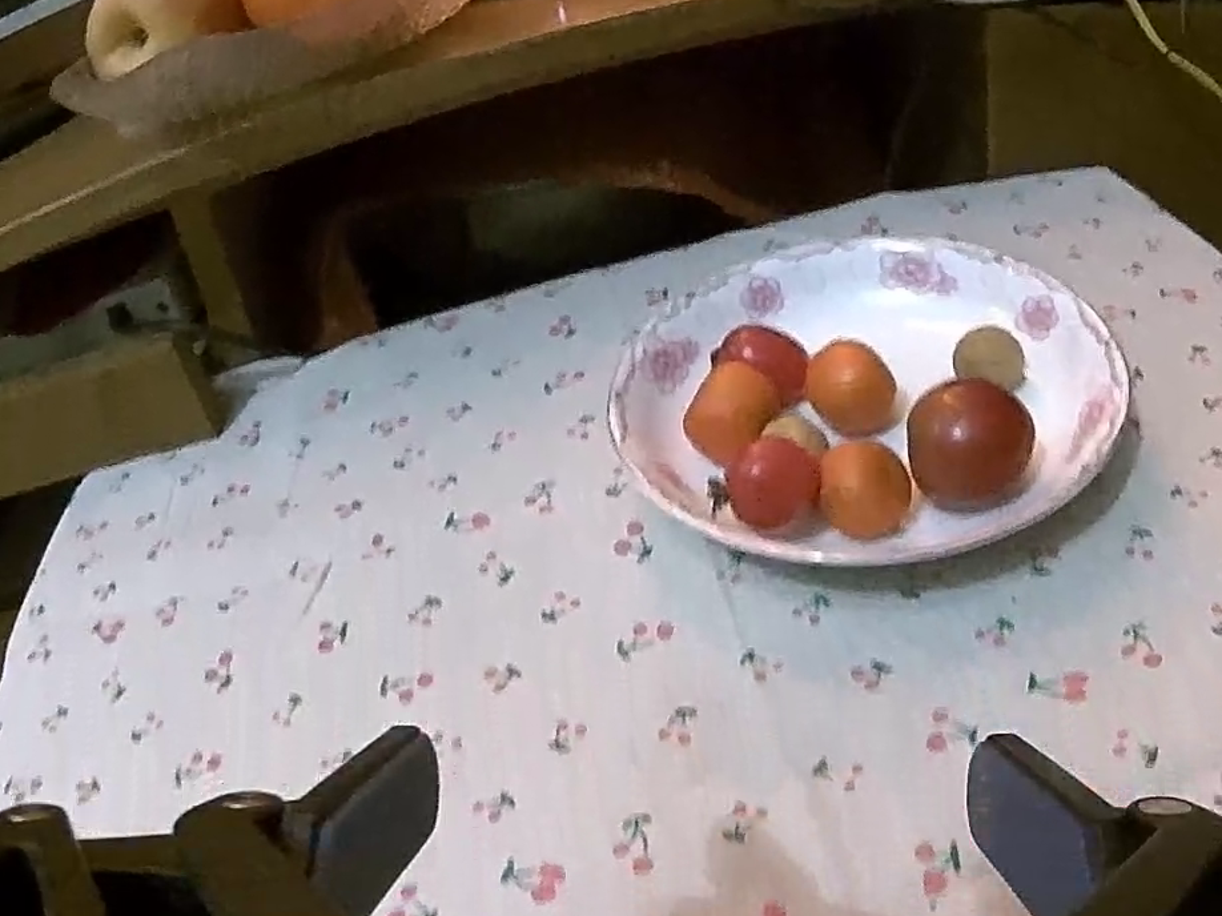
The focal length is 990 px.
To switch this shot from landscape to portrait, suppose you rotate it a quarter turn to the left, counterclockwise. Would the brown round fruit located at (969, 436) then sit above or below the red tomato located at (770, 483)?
above
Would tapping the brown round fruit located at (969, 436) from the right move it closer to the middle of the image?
yes
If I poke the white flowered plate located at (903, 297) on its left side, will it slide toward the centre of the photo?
no
